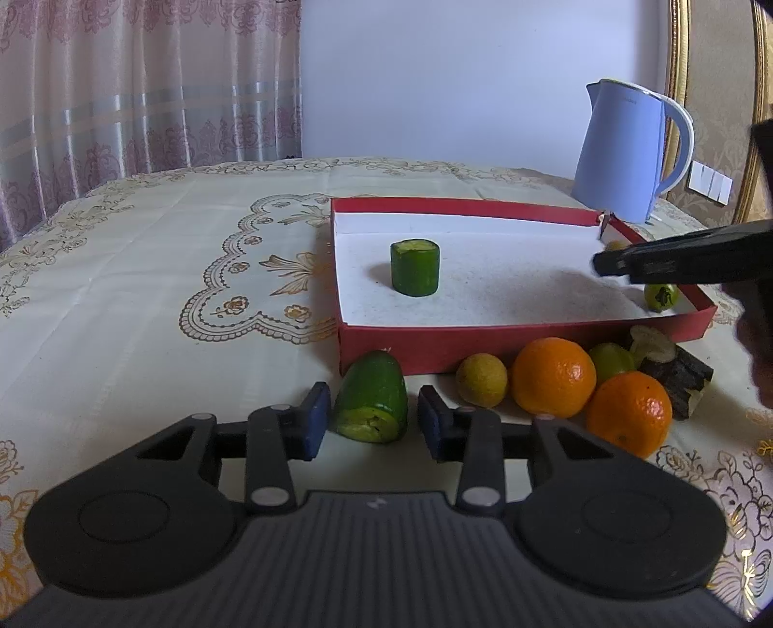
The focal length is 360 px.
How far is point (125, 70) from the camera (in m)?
0.542
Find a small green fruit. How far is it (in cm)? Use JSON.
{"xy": [661, 296], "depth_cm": 23.4}
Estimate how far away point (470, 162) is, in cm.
109.2
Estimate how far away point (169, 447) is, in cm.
7.8
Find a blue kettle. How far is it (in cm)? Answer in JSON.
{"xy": [628, 149], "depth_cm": 42.1}
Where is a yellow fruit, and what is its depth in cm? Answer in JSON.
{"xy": [481, 379], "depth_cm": 15.7}
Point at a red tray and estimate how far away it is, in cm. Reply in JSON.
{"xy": [508, 338], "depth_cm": 16.9}
